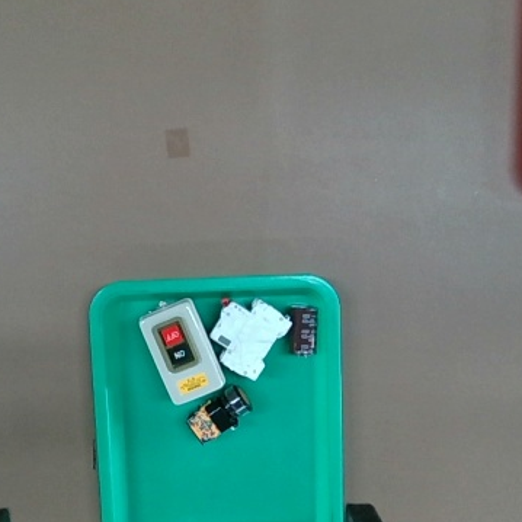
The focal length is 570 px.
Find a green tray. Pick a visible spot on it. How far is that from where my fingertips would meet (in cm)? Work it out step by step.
Where the fingertips would meet: pixel (181, 517), depth ≈ 16.4 cm
Green tray: pixel (249, 502), depth ≈ 64.0 cm
Ahead = object depth - fingertip depth = 64.0 - 16.4 = 47.6 cm
Right of the fingertips ≈ 4.7 cm
Down from the fingertips ≈ 16.3 cm
Total distance = √(ahead² + right² + down²) = √(47.6² + 4.7² + 16.3²) = 50.5 cm
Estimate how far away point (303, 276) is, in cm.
59.6
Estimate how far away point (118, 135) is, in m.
0.60
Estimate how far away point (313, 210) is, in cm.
60.6
